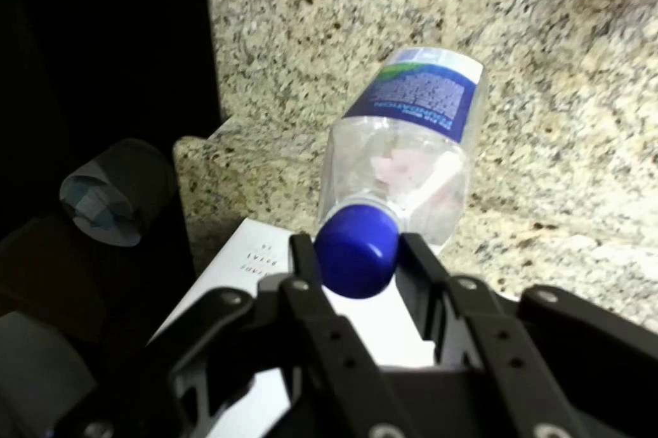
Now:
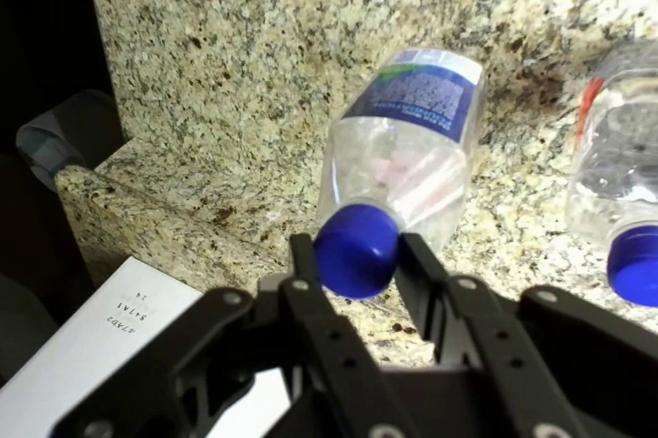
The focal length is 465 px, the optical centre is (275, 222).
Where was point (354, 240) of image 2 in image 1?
moved
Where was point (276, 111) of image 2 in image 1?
[387, 52]
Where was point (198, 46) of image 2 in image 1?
[310, 2]
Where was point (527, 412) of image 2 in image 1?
on the gripper
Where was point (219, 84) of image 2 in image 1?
[328, 37]
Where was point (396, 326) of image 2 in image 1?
[540, 226]
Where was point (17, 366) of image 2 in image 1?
hidden
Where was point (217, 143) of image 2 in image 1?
[321, 101]
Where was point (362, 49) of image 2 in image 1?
out of view
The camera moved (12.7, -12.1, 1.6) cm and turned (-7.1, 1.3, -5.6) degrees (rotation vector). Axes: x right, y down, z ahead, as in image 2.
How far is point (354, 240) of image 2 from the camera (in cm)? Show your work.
In image 1: it moved, so can't triangulate
Depth by eye ≈ 15.9 cm
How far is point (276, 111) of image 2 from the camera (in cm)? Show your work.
In image 1: (387, 52)
Lens distortion: small
Without the rotation = (387, 52) rotated by (7.1, -1.3, 5.6) degrees = (401, -3)
Disparity in x = 401 - 276 = 125 px
Pixels from centre = 401 - 275 = 126 px
Depth = (focal length * move right - pixels from centre * move ahead) / disparity = (465 * 12.7 - 126 * 1.6) / 125 = (5905.5 - 201.6) / 125 = 5703.9 / 125 = 45.6 cm
